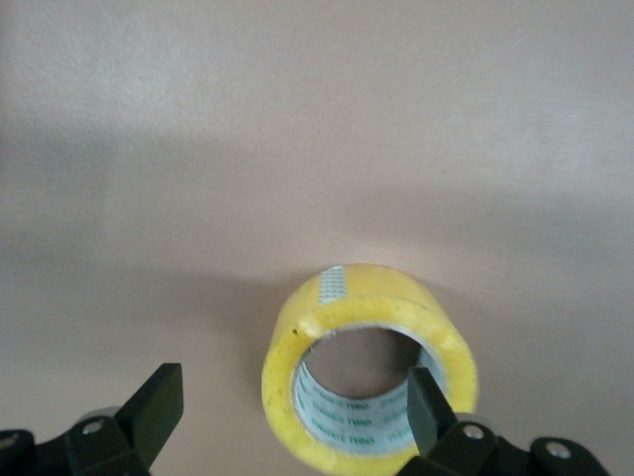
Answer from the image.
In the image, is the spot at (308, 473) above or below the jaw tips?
below
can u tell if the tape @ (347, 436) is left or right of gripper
right
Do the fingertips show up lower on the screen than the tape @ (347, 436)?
no
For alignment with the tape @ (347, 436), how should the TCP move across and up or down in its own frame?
2.6 centimetres to the right, then 5.4 centimetres down
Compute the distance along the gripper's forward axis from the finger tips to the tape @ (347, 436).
about 5.1 centimetres
